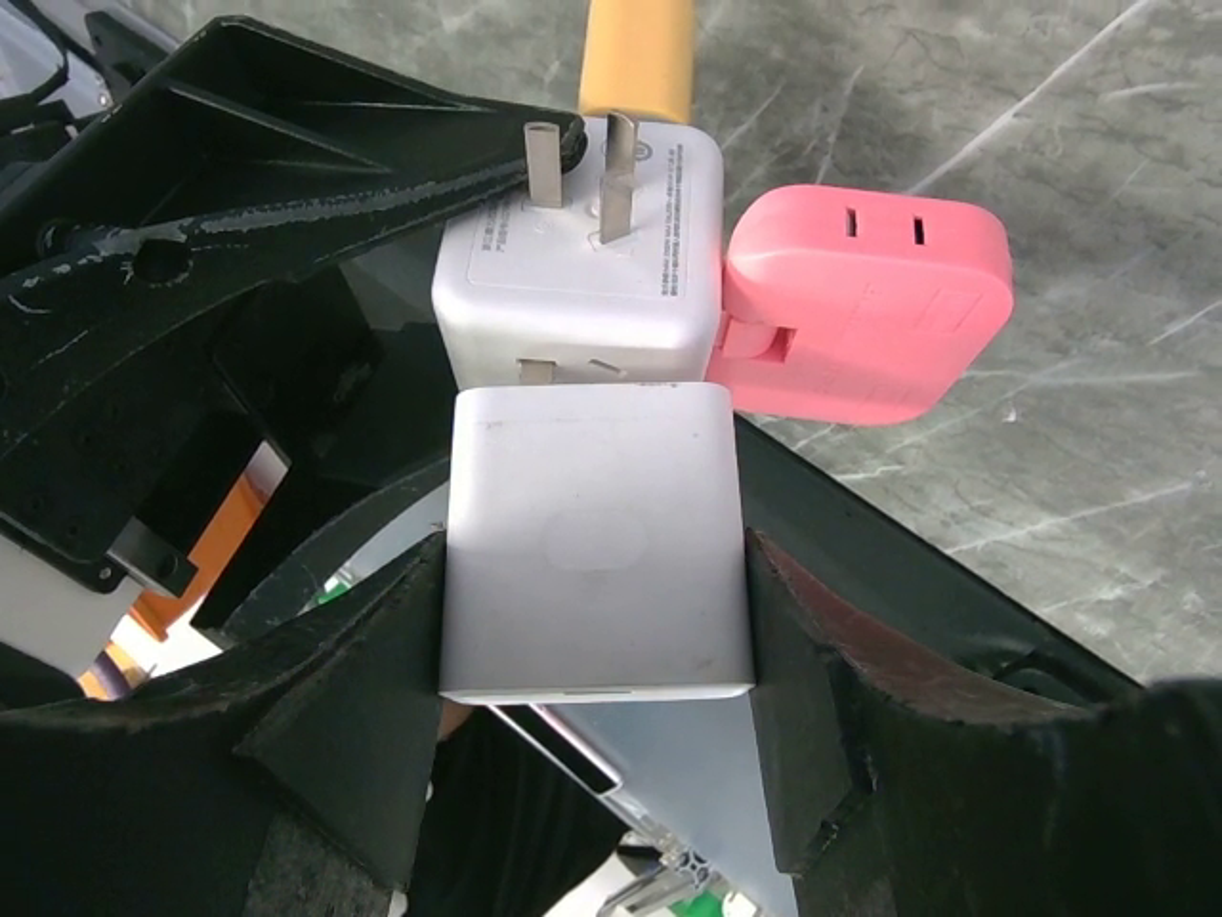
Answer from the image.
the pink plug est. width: 2.0 inches
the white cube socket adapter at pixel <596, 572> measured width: 2.1 inches
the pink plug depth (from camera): 5.5 inches
